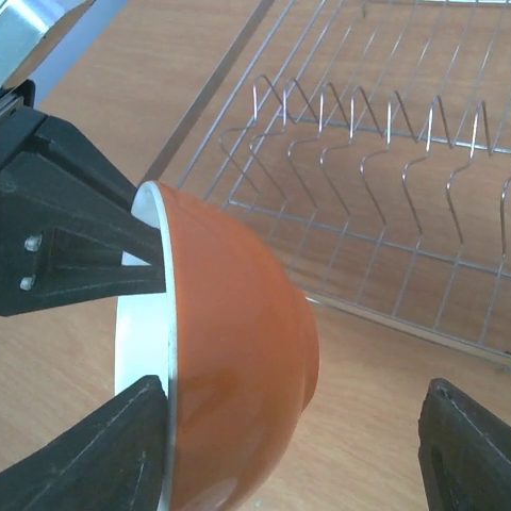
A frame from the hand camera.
Which side of the silver block located at (4, 37) would you tap to send it away from the middle of the picture, right or left?
A: right B: left
Answer: A
If you were aiming the camera, would you swing it right or left to put the silver block located at (4, 37) dead centre?
A: right B: left
Answer: B
